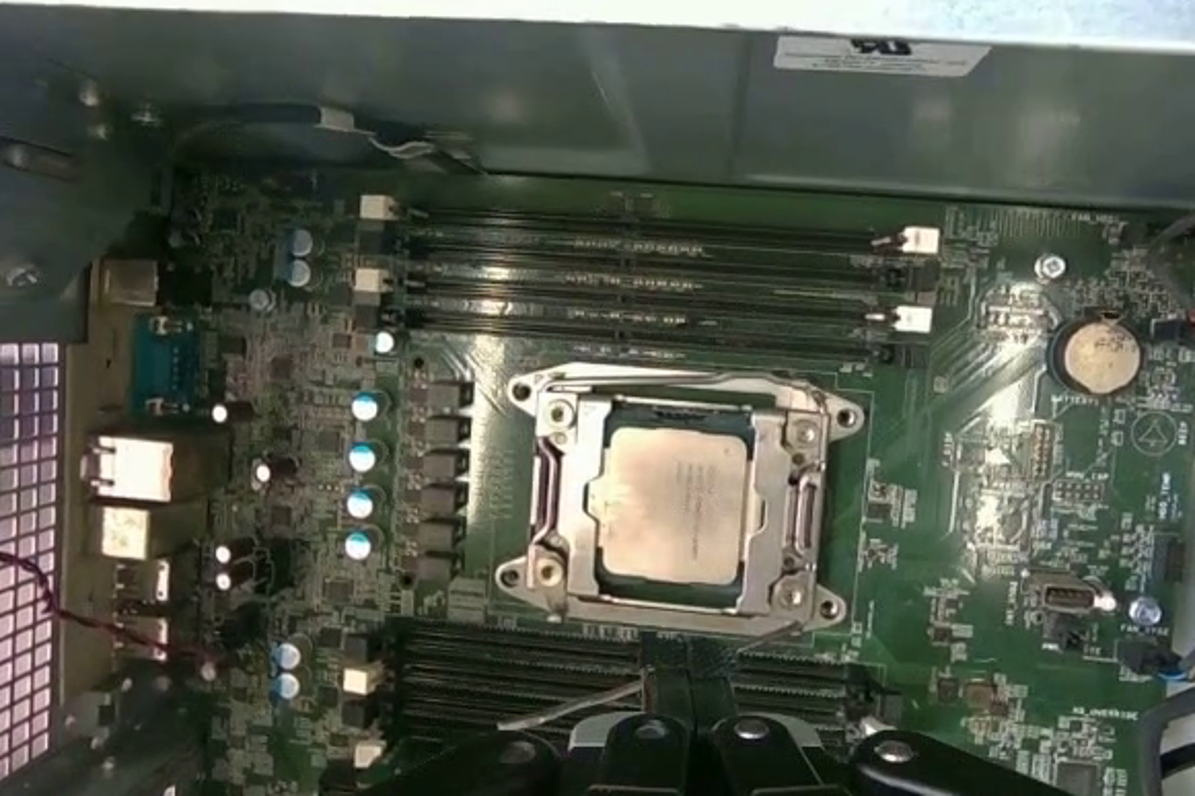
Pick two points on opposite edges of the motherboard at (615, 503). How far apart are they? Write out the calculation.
Actual span ≈ 29.2 cm
Opposite edges: (208, 503), (1187, 503)
Span in pixels = 1187 − 208 = 979 px
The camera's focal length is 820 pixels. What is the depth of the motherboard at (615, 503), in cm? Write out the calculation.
Distance = focal length × actual span ÷ span in pixels = 820 × 29.2 ÷ 979 = 24.5 cm
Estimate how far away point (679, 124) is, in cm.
17.5
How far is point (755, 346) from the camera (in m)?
0.235
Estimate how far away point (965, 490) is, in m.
0.234
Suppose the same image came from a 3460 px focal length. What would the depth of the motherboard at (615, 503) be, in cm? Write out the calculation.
Distance = focal length × actual span ÷ span in pixels = 3460 × 29.2 ÷ 979 = 103.2 cm
